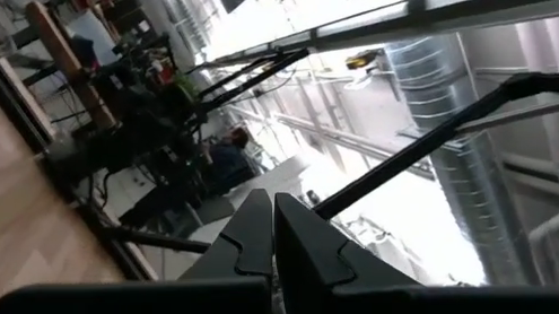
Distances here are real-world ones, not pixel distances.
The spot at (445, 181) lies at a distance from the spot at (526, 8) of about 2.4 metres.
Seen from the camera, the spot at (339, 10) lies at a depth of 3.7 metres.
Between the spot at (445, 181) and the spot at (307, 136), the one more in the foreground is the spot at (445, 181).
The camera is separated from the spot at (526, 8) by 1.3 metres.
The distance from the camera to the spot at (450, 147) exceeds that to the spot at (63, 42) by 1.7 metres.
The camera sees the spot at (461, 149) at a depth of 3.2 metres.
